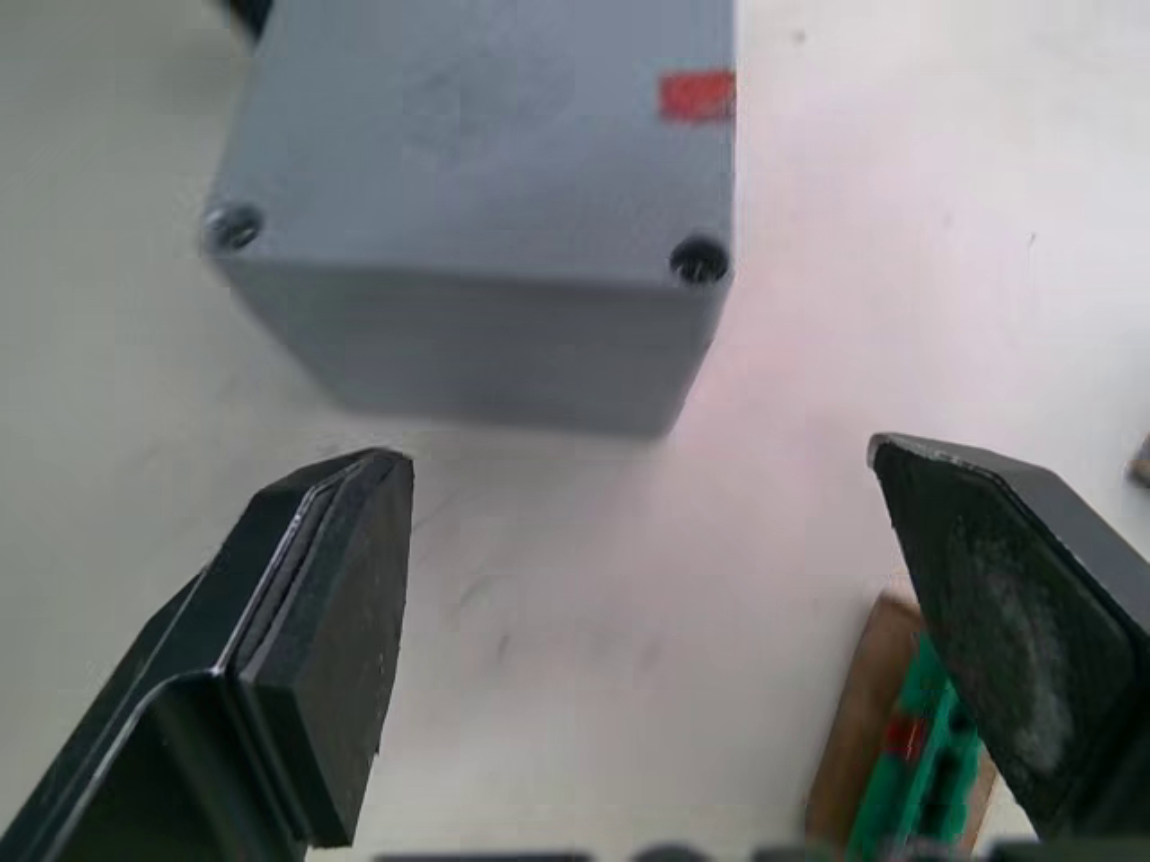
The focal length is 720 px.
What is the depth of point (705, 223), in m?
0.096
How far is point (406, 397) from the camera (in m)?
0.135
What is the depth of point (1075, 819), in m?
0.064
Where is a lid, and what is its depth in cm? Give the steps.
Pixel: (471, 126)
Endpoints: (229, 144), (732, 144)
Size in the image = 732 - 229 = 503 px
True size: about 7.0 cm
Distance = focal length * true size / size in the image = 720 * 7.0 / 503 = 10.0 cm
